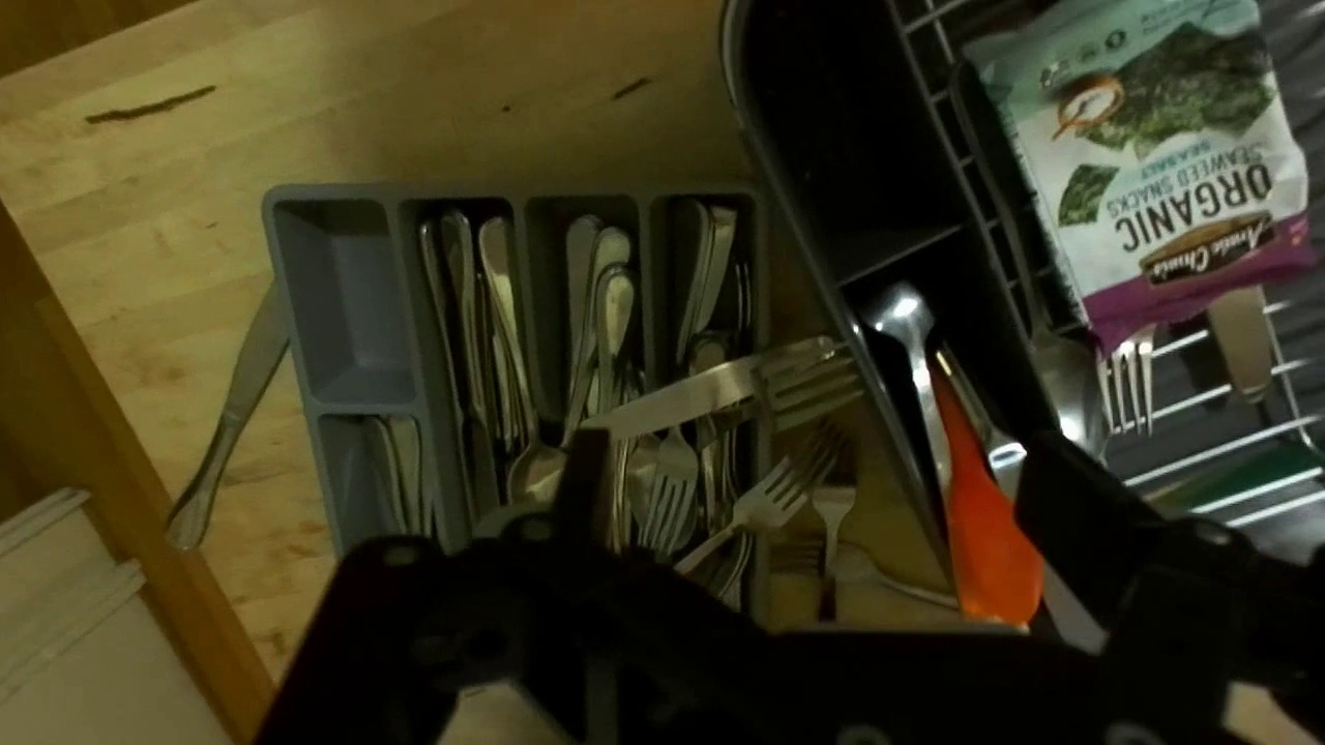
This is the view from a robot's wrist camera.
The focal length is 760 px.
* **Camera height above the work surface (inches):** 16.0
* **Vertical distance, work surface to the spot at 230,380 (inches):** 0.0
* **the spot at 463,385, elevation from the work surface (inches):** 0.7
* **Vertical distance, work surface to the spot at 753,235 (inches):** 0.7
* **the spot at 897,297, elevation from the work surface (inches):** 4.8
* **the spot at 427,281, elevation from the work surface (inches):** 1.0
